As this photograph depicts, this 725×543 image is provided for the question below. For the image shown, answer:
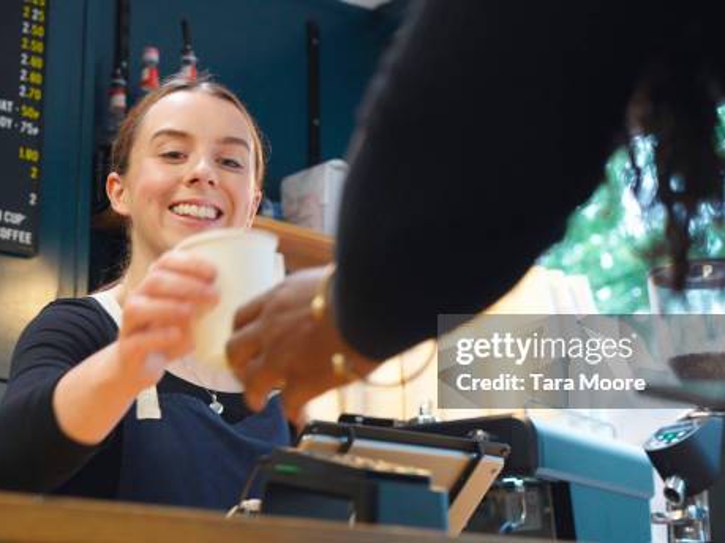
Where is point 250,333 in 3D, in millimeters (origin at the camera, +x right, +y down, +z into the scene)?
(-84, 47, 957)

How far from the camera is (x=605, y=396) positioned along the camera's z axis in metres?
3.40

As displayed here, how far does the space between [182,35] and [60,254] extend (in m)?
0.90

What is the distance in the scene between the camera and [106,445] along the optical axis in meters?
1.80

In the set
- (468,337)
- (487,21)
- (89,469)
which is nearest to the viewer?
(487,21)

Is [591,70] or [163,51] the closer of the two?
[591,70]

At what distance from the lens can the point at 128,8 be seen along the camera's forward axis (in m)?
3.75

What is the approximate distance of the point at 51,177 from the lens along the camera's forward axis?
3377 mm

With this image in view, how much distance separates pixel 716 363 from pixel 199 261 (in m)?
1.53

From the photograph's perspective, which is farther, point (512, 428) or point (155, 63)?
point (155, 63)

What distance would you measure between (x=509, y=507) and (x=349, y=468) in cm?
108

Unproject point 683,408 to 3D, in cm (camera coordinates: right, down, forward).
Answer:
(81, 35, 324)

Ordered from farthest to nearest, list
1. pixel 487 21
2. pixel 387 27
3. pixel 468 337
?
1. pixel 387 27
2. pixel 468 337
3. pixel 487 21

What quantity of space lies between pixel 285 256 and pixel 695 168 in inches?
111

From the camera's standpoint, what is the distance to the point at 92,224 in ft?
11.4

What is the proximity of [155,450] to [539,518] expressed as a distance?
0.66 meters

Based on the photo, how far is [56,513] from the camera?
0.69 m

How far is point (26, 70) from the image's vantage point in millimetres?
3410

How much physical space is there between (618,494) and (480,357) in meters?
1.34

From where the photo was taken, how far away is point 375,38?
450cm

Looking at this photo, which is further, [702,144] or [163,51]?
[163,51]

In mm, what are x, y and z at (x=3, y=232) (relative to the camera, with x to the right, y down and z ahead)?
(-914, -99, 3251)

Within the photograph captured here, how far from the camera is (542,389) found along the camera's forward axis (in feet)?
11.4
